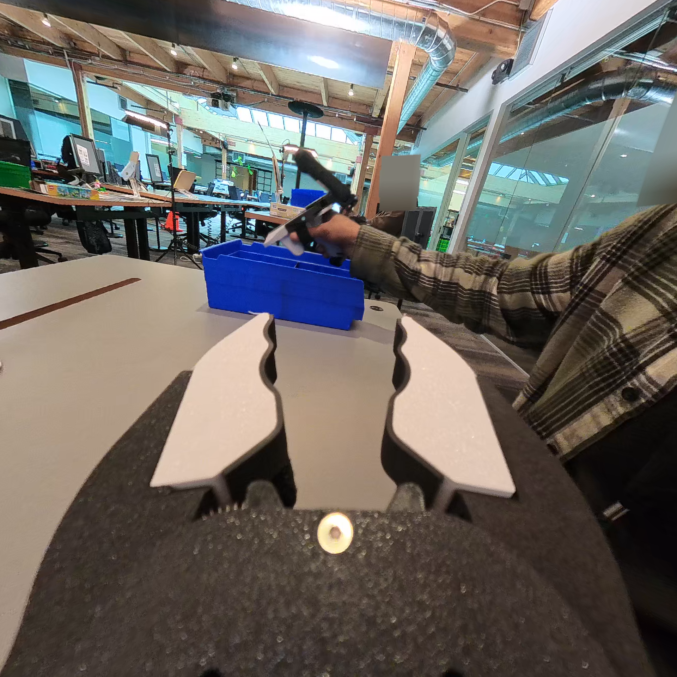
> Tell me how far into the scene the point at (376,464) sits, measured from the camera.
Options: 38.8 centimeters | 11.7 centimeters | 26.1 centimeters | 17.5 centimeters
26.1 centimeters
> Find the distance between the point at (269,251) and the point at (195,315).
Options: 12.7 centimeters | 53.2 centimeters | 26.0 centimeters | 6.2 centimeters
26.0 centimeters
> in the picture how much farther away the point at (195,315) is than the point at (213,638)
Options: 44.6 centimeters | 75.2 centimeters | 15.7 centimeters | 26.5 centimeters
44.6 centimeters
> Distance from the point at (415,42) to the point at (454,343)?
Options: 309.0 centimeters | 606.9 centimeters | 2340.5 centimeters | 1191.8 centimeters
309.0 centimeters
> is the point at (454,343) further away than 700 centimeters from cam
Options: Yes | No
No
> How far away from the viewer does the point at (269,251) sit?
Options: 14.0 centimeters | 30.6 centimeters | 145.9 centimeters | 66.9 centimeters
66.9 centimeters
